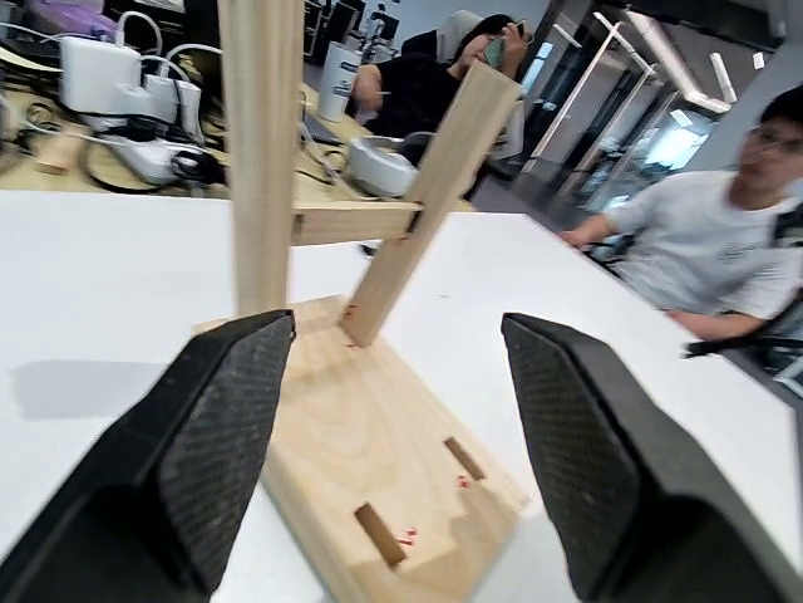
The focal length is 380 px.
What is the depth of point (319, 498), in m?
0.21
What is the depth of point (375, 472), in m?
0.23
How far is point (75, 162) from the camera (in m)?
0.42
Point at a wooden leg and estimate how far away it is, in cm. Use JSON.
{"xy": [474, 119], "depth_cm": 22.9}
